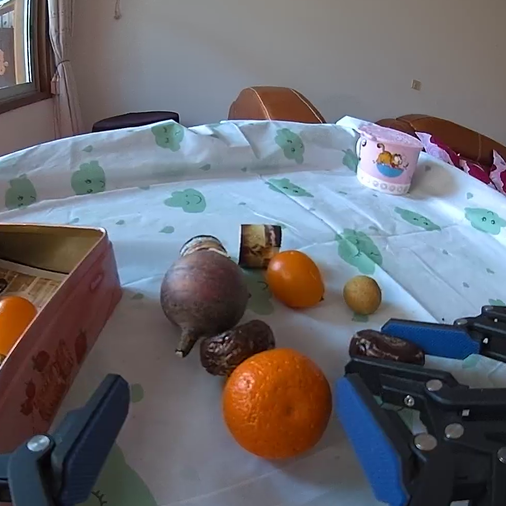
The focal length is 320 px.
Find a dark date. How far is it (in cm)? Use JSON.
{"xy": [238, 346], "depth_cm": 14.0}
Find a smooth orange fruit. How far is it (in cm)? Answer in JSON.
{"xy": [293, 277], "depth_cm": 19.2}
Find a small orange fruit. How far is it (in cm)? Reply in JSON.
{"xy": [11, 323], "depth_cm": 14.3}
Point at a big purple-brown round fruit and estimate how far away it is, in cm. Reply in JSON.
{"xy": [204, 298], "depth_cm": 15.4}
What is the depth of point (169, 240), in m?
0.262
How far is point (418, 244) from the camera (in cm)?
28.5
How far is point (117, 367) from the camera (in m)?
0.162
